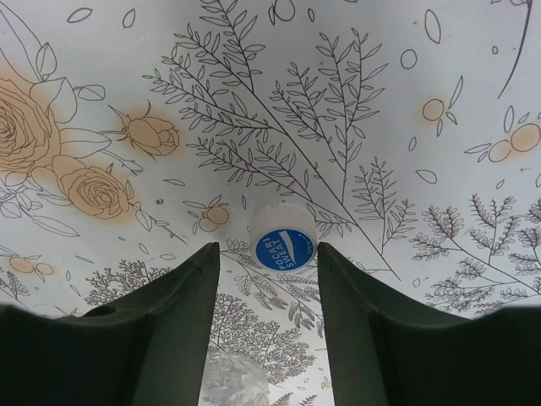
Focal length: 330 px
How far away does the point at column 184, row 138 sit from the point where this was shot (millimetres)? about 127 mm
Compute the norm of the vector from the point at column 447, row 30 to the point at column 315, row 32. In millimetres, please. about 43 mm
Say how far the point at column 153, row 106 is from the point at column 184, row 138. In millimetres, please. about 16 mm
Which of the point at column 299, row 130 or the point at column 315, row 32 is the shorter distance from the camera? the point at column 315, row 32
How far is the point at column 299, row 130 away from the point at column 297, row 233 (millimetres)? about 41 mm
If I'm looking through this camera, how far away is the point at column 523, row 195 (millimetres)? about 147 mm
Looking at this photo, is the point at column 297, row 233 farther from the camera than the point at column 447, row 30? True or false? true
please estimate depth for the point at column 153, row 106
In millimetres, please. about 120 mm
